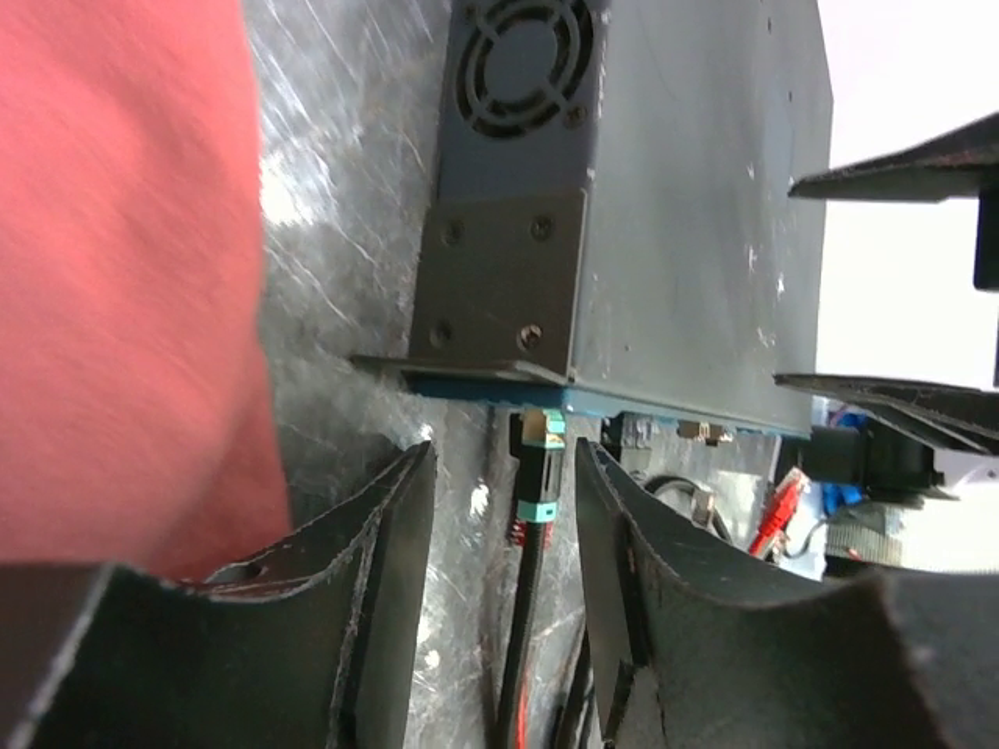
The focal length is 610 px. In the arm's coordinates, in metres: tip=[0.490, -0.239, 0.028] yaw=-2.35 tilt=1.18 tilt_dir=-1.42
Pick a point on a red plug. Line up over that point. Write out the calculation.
Red plug: pixel (782, 507)
Spot straight below the gripper: (440, 446)
Error right in the picture ≈ 0.259 m
Error up in the picture ≈ -0.067 m
Picture right, in the arm's axes = (cos(yaw), sin(yaw)) = (cos(-2.35), sin(-2.35)) = (-0.703, -0.711)
Picture up, in the arm's axes = (-sin(yaw), cos(yaw)) = (0.711, -0.703)
Move = error right × picture right + error up × picture up = 0.259 × (-0.703, -0.711) + (-0.067) × (0.711, -0.703) = (-0.230, -0.137) m
New position = tip + move = (0.490, -0.239) + (-0.230, -0.137) = (0.260, -0.376) m
Distance to move = √((-0.230)² + (-0.137)²) = 0.268 m
Lined up to begin with (within 0.02 m)? 0.268 ≥ 0.02, so no
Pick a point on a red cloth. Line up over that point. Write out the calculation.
Red cloth: pixel (141, 451)
Spot straight below the gripper: (440, 446)
Error right in the picture ≈ -0.077 m
Error up in the picture ≈ 0.010 m
Picture right, in the arm's axes = (cos(yaw), sin(yaw)) = (cos(-2.35), sin(-2.35)) = (-0.703, -0.711)
Picture up, in the arm's axes = (-sin(yaw), cos(yaw)) = (0.711, -0.703)
Move = error right × picture right + error up × picture up = -0.077 × (-0.703, -0.711) + 0.010 × (0.711, -0.703) = (0.061, 0.048) m
New position = tip + move = (0.490, -0.239) + (0.061, 0.048) = (0.551, -0.191) m
Distance to move = √(0.061² + 0.048²) = 0.078 m
Lined up to begin with (within 0.02 m)? 0.078 ≥ 0.02, so no
